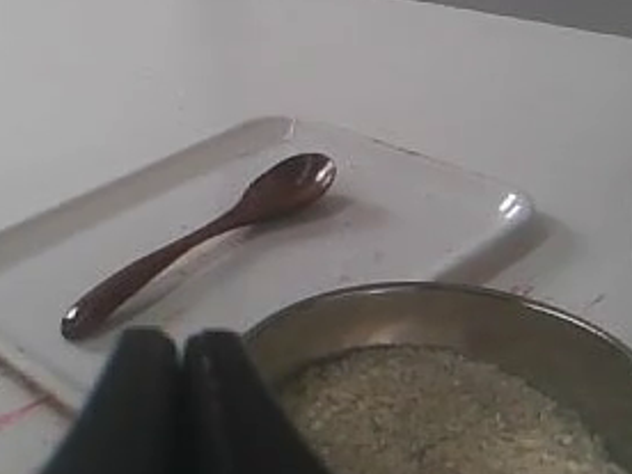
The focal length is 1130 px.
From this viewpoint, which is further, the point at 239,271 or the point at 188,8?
the point at 188,8

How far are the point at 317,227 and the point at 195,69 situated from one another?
0.263 meters

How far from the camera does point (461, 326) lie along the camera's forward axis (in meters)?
0.404

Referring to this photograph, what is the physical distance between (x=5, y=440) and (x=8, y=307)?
9.4 centimetres

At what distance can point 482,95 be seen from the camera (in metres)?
0.745

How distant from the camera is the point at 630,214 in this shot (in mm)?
593

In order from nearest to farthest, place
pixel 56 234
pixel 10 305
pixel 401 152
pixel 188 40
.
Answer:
pixel 10 305
pixel 56 234
pixel 401 152
pixel 188 40

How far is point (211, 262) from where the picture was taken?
21.45 inches

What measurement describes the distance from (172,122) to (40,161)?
3.69 inches

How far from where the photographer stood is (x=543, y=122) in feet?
2.299

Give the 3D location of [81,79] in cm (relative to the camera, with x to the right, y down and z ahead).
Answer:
(-16.7, -11.2, 79.0)

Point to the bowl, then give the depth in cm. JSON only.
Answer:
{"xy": [628, 399], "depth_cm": 36.6}

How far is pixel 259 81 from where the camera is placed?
77.6cm

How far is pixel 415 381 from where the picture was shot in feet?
1.292

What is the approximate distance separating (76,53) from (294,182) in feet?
1.068

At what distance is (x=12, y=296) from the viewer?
520 millimetres

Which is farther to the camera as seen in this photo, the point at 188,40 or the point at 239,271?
the point at 188,40

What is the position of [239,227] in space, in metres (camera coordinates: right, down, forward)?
(-0.039, -0.004, 0.575)

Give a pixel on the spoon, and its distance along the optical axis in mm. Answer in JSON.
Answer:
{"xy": [207, 234], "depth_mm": 552}
